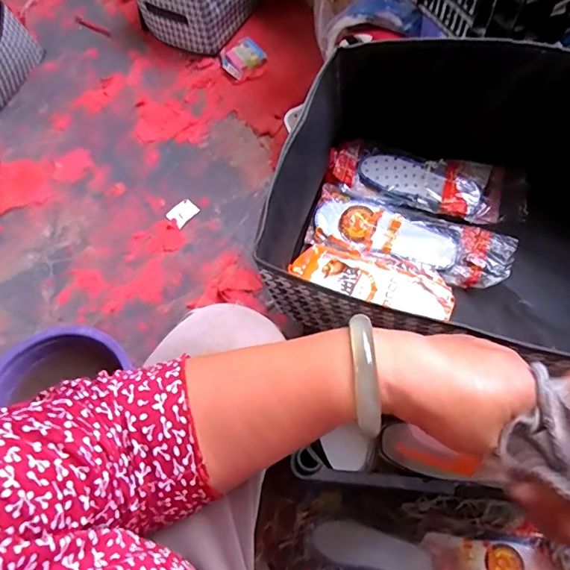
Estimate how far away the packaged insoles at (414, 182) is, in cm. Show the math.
Opposite edges: (328, 165), (526, 203)
True size ≈ 27.5 cm
Size in the image = √((526 - 328)² + (203 - 165)²) = 202 px
Focal length ≈ 470 px
Depth = focal length · true size / size in the image = 470 · 27.5 / 202 = 64.0 cm
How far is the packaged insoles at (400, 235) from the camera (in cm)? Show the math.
Opposite edges: (314, 214), (511, 270)
True size ≈ 26.6 cm
Size in the image = √((511 - 314)² + (270 - 214)²) = 205 px
Depth = focal length · true size / size in the image = 470 · 26.6 / 205 = 61.0 cm
